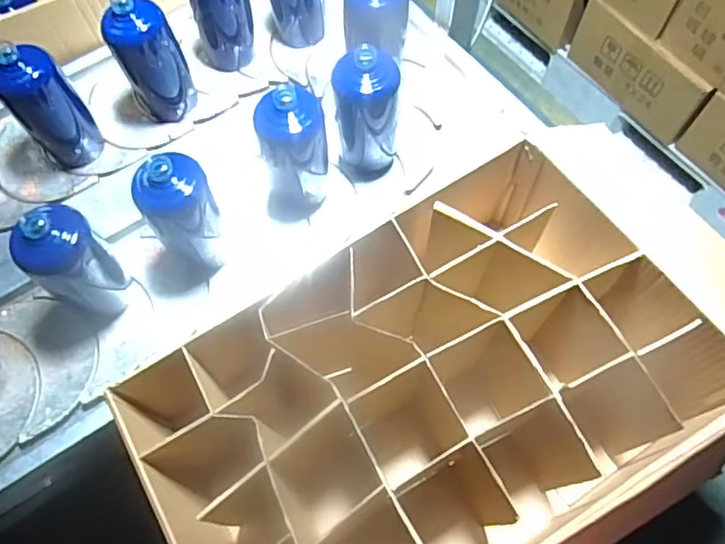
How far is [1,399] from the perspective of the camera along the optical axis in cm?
69.2

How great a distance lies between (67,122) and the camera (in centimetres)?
77.7

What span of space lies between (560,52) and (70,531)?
164.9 centimetres

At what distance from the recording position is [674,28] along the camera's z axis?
127.8 cm

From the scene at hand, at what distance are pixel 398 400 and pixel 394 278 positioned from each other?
0.152 meters

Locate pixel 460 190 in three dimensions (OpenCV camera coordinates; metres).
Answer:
(0.128, -0.108, 0.776)

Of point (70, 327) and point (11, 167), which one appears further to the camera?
point (11, 167)

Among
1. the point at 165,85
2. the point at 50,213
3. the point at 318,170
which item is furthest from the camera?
the point at 165,85

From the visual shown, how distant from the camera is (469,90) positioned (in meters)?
0.860

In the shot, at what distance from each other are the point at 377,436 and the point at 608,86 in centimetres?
120.9

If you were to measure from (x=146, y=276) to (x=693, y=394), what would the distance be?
26.59 inches

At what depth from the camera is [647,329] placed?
65.7 cm

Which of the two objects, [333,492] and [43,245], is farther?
[333,492]

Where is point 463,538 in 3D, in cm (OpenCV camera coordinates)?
(11.8, 31.3, 69.9)

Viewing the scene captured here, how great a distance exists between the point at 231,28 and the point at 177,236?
1.140ft

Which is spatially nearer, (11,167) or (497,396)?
(497,396)

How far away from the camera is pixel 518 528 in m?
0.729

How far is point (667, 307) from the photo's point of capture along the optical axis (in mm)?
633

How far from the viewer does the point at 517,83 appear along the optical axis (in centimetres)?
176.5

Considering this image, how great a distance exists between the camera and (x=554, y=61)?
1.637 m

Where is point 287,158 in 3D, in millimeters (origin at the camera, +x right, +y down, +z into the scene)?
(-91, -137, 700)

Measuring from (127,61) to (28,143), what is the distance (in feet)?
0.738

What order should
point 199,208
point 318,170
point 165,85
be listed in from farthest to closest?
1. point 165,85
2. point 318,170
3. point 199,208
